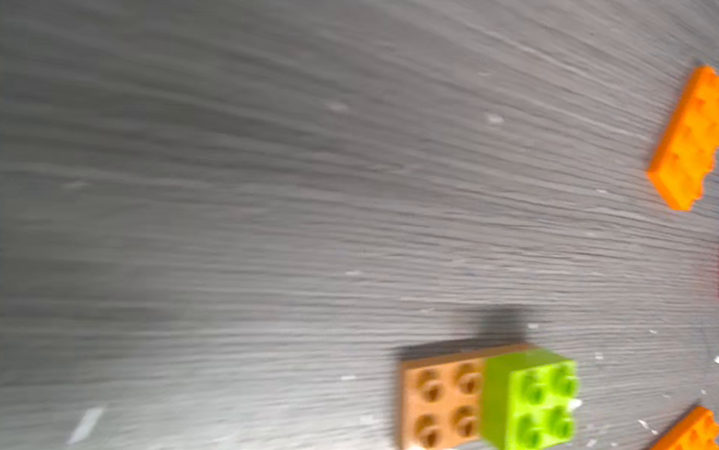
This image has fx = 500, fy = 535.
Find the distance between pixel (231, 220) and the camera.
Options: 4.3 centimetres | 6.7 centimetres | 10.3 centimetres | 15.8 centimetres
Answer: 15.8 centimetres
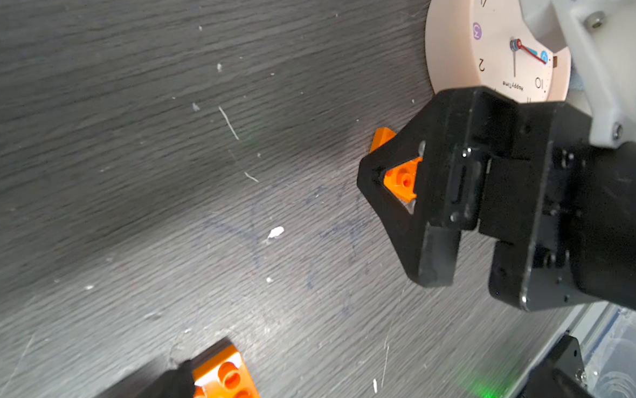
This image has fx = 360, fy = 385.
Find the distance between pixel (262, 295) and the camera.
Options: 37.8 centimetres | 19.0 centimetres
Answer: 19.0 centimetres
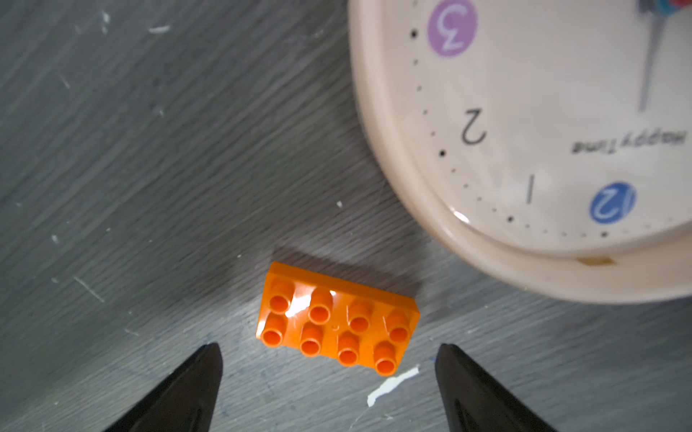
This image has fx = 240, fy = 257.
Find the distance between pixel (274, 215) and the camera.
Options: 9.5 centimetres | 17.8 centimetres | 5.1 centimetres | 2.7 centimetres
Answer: 9.5 centimetres
